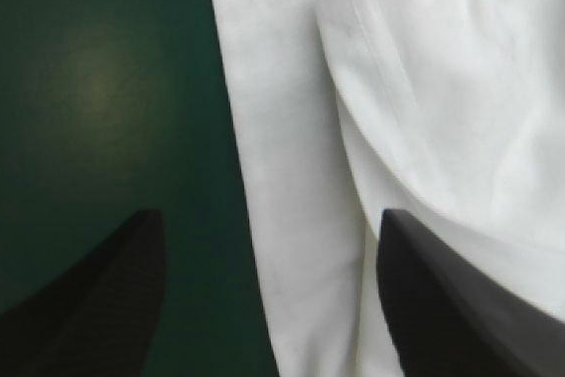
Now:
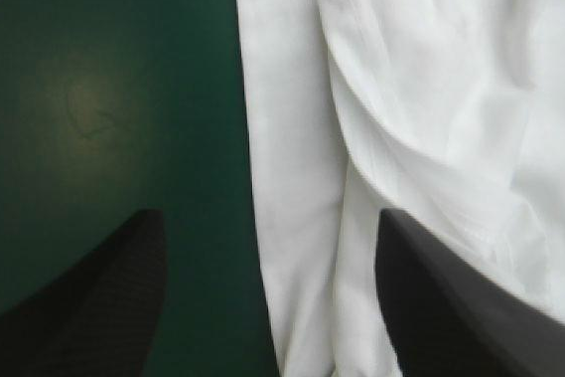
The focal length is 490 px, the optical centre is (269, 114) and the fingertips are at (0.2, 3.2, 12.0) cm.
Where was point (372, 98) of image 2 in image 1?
[394, 149]
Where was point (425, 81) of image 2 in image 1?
[462, 122]
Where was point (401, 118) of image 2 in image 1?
[432, 173]
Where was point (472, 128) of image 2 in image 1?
[523, 177]
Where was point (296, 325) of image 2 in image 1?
out of view
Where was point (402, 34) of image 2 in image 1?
[430, 63]
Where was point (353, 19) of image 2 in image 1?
[365, 47]
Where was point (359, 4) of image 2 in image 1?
[372, 27]
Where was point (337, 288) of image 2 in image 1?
[360, 366]
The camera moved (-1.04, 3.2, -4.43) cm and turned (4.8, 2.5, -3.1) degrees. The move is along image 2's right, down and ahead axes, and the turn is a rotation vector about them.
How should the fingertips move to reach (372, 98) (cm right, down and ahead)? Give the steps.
Same point in image 1: (394, 149)
Lens distortion: small
With the camera's turn undone = (394, 149) rotated by (-4.8, -2.5, 3.1) degrees = (369, 196)
Parallax in y = 196 − 98 = 98 px
Pixels from centre = 196 − 114 = 82 px
Depth = (focal length × move down − pixels from centre × move ahead) ÷ parallax = (490 × 3.2 − 82 × (-4.43)) ÷ 98 = (1568 − (-363.26)) ÷ 98 = 1931.26 ÷ 98 = 19.7 cm
Right of the camera = (x − centre x) × depth ÷ focal length = (372 − 269) × 19.7 ÷ 490 = 4.1 cm
Down from the camera = (y − centre y) × depth ÷ focal length = (98 − 114) × 19.7 ÷ 490 = -0.6 cm
From the fingertips = (right, down, depth) − fingertips = (4.1, -0.6, 19.7) − (0.2, 3.2, 12.0) = (3.9, -3.8, 7.7) cm
Between the fingers? no
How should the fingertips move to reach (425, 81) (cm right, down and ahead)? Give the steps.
Same point in image 1: (462, 122)
Lens distortion: small
With the camera's turn undone = (462, 122) rotated by (-4.8, -2.5, 3.1) degrees = (437, 173)
Parallax in y = 173 − 81 = 92 px
Pixels from centre = 173 − 114 = 59 px
Depth = (focal length × move down − pixels from centre × move ahead) ÷ parallax = (490 × 3.2 − 59 × (-4.43)) ÷ 92 = (1568 − (-261.37)) ÷ 92 = 1829.37 ÷ 92 = 19.9 cm
Right of the camera = (x − centre x) × depth ÷ focal length = (425 − 269) × 19.9 ÷ 490 = 6.3 cm
Down from the camera = (y − centre y) × depth ÷ focal length = (81 − 114) × 19.9 ÷ 490 = -1.3 cm
From the fingertips = (right, down, depth) − fingertips = (6.3, -1.3, 19.9) − (0.2, 3.2, 12.0) = (6.1, -4.5, 7.9) cm
Between the fingers? no
